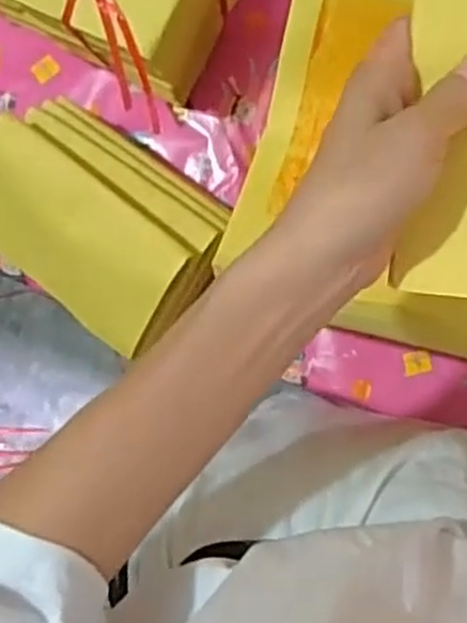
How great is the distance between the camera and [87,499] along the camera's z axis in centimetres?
33.2

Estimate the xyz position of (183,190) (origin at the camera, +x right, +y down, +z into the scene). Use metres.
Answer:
(-0.035, -0.089, 0.579)

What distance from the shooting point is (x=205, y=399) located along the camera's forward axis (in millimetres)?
323

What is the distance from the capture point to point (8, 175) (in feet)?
1.812

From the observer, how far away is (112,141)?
1.900 ft

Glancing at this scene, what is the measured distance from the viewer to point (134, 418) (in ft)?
1.067

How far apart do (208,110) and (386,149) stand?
373 millimetres

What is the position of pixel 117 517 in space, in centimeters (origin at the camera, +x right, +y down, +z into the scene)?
(-4.7, 8.6, 33.8)

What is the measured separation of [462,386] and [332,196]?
0.353 meters

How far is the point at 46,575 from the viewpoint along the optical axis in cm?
32.1

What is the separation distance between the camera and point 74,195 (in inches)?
21.76

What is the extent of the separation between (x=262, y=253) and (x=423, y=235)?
7.8 centimetres

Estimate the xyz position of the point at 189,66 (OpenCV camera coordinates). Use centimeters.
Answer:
(-3.2, -19.0, 60.6)

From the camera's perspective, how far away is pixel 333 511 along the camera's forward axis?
433 mm

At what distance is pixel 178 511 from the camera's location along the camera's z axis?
1.582 ft

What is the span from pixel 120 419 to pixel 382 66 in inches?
7.04

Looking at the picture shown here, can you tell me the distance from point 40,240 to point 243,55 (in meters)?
0.226
